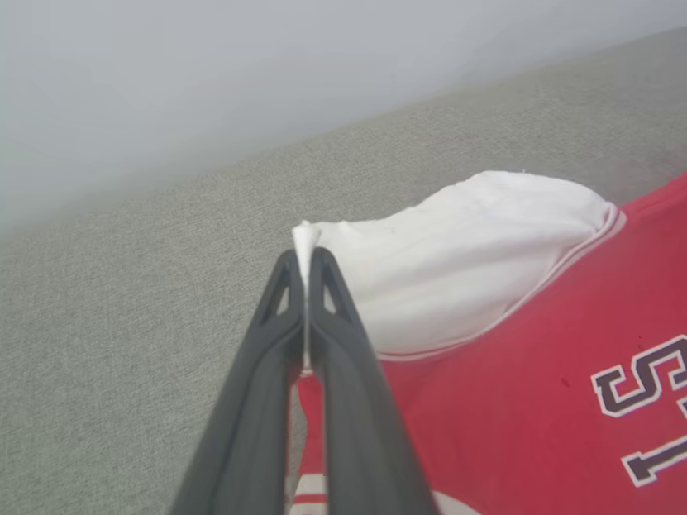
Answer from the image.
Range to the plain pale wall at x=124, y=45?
38.4 cm
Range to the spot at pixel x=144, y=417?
22.3 cm
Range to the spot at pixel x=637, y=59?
44.9 cm
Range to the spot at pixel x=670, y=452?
20.5 cm
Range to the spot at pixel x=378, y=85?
54.7 cm
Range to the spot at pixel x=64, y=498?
20.1 cm
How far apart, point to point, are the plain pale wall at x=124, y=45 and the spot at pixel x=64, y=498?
39.4 cm
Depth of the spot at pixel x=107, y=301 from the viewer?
27.4 cm
